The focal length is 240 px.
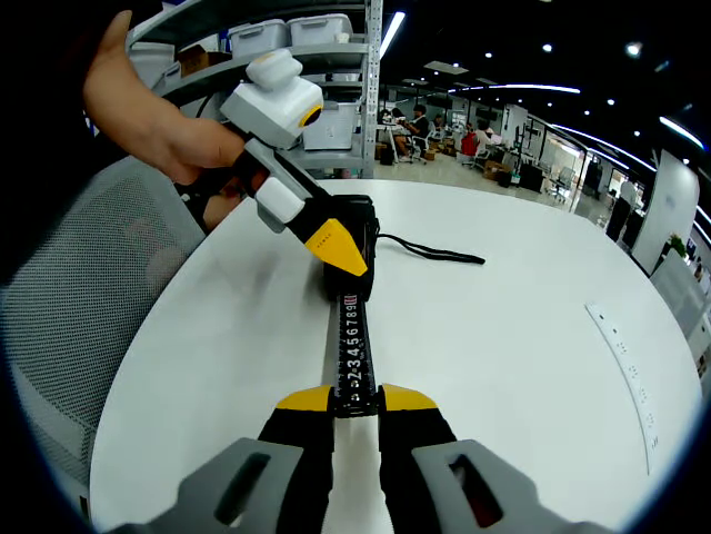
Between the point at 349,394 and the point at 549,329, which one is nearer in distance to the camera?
the point at 349,394

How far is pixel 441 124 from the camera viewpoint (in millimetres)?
4835

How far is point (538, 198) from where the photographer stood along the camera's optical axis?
10.895 feet

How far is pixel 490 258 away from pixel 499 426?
0.778ft

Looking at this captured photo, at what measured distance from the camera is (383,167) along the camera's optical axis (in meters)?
3.663

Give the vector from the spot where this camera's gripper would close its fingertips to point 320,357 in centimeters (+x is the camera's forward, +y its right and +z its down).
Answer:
(5.1, -3.5, 0.4)

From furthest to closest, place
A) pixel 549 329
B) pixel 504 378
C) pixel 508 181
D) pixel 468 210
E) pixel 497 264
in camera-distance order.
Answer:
pixel 508 181
pixel 468 210
pixel 497 264
pixel 549 329
pixel 504 378

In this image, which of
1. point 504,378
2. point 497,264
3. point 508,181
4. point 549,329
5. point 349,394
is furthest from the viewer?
point 508,181

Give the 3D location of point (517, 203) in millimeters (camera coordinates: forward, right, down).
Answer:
(539, 449, -205)

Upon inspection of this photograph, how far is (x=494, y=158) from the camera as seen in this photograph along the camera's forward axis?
4.003 metres

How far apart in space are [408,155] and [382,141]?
0.602 meters

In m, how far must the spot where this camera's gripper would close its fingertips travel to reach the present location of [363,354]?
0.019

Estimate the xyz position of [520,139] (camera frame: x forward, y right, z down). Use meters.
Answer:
(3.647, 3.553, -2.995)

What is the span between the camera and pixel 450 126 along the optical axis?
15.728 ft

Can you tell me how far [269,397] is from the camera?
14.5 centimetres

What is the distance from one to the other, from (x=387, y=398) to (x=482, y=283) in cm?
22.2

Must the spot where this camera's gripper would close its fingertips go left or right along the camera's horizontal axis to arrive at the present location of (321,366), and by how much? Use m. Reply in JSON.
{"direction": "left", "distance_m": 0.034}

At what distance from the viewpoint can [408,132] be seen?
12.780ft

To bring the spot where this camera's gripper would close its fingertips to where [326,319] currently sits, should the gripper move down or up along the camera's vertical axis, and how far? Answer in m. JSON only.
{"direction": "up", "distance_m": 0.021}

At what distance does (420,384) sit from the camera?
160mm

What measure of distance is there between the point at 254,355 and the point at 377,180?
19.59 inches

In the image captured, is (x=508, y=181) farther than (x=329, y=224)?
Yes

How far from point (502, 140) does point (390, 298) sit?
6.023m

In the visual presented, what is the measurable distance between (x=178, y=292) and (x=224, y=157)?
173mm

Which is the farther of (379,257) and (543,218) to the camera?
(543,218)

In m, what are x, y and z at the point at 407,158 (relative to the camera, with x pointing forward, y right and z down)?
(4.074, 0.910, -2.243)

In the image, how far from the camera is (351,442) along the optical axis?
125 mm
